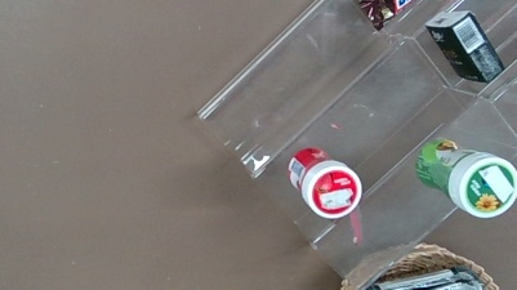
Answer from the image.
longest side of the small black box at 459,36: 7.7 centimeters.
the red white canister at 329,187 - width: 4.5 centimeters.
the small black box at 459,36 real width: 3.9 centimeters.
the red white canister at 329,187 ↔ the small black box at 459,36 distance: 19.0 centimeters.
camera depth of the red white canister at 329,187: 43.8 centimeters.
